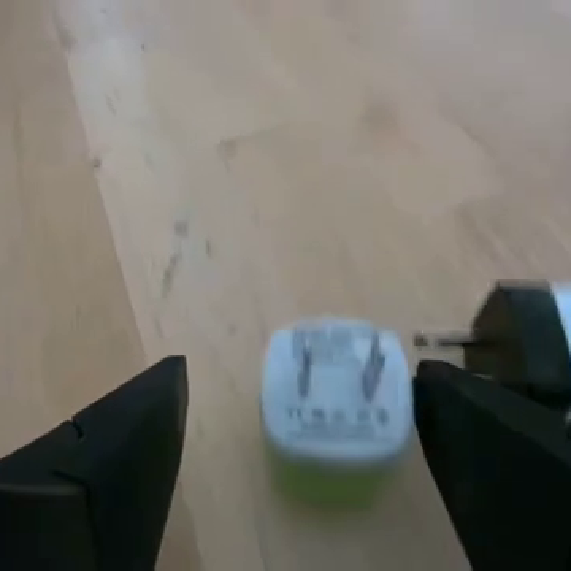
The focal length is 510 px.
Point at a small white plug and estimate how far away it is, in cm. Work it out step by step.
Location: (330, 408)
Endpoints: (260, 413), (411, 413)
Apparent size = 411 − 260 = 151 px
Physical size ≈ 2.8 cm
Distance from the camera = focal length × physical size ÷ apparent size = 510 × 2.8 ÷ 151 = 9.5 cm
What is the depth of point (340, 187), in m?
0.174
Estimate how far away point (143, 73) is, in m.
0.225
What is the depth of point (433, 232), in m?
0.159
